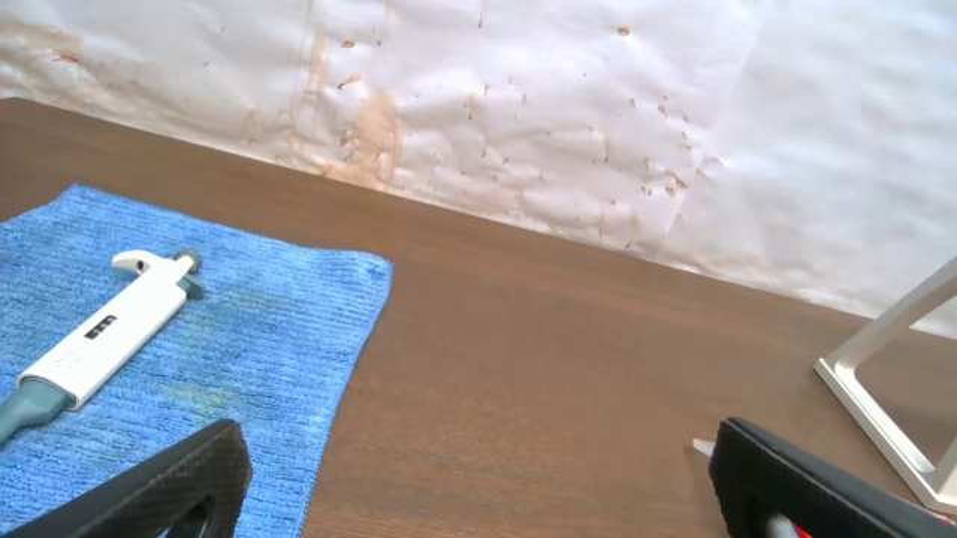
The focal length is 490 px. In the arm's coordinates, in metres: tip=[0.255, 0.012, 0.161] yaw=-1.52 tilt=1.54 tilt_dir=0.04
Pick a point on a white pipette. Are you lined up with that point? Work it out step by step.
White pipette: pixel (103, 332)
Spot straight below the gripper: below the image
Error right in the image ≈ -0.191 m
Error up in the image ≈ 0.149 m
Image right, in the arm's axes = (cos(yaw), sin(yaw)) = (cos(-1.52), sin(-1.52)) = (0.051, -0.999)
Image up, in the arm's axes = (-sin(yaw), cos(yaw)) = (0.999, 0.051)
Move = error right × image right + error up × image up = -0.191 × (0.051, -0.999) + 0.149 × (0.999, 0.051) = (0.139, 0.198) m
Target = tip + move = (0.255, 0.012) + (0.139, 0.198) = (0.394, 0.210) m
Length of the move = √(0.139² + 0.198²) = 0.242 m
Lined up (within 0.02 m)? 0.242 ≥ 0.02, so no
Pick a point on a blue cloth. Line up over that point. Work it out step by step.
Blue cloth: pixel (284, 299)
Spot straight below the gripper: below the image
Error right in the image ≈ -0.121 m
Error up in the image ≈ 0.247 m
Image right, in the arm's axes = (cos(yaw), sin(yaw)) = (cos(-1.52), sin(-1.52)) = (0.051, -0.999)
Image up, in the arm's axes = (-sin(yaw), cos(yaw)) = (0.999, 0.051)
Move = error right × image right + error up × image up = -0.121 × (0.051, -0.999) + 0.247 × (0.999, 0.051) = (0.241, 0.133) m
Target = tip + move = (0.255, 0.012) + (0.241, 0.133) = (0.496, 0.145) m
Length of the move = √(0.241² + 0.133²) = 0.275 m
Lined up already (within 0.02 m)? 0.275 ≥ 0.02, so no
